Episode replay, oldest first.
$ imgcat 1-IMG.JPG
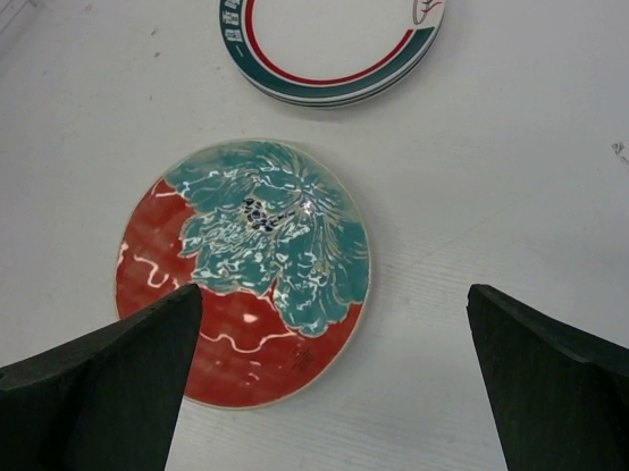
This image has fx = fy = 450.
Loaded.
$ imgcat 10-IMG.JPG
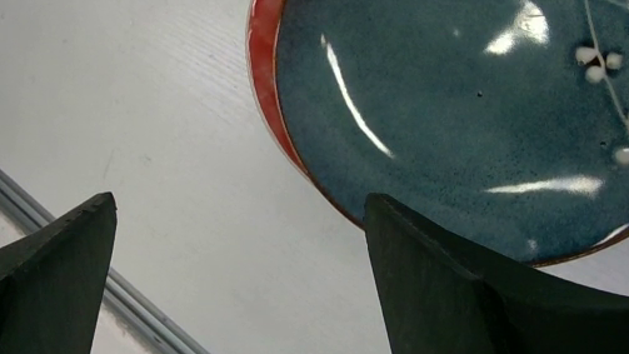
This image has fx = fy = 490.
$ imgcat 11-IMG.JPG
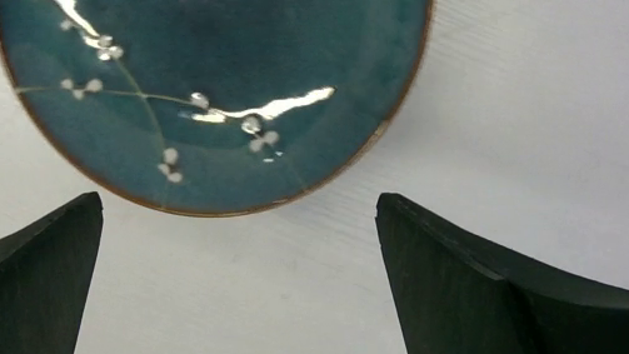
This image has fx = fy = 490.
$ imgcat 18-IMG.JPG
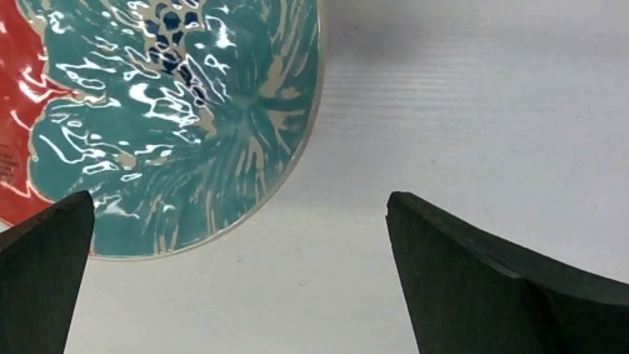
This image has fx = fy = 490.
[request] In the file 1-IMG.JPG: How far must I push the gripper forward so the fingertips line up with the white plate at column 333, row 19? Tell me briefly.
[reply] 13 inches in the pointing direction.
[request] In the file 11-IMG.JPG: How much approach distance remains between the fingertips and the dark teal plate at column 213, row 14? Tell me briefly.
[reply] About 5 inches, forward only.
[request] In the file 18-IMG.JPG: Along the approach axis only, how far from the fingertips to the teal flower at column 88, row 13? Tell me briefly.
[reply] About 3 inches.
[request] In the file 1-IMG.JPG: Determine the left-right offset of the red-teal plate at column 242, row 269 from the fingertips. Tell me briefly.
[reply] Approximately 3 inches to the left.
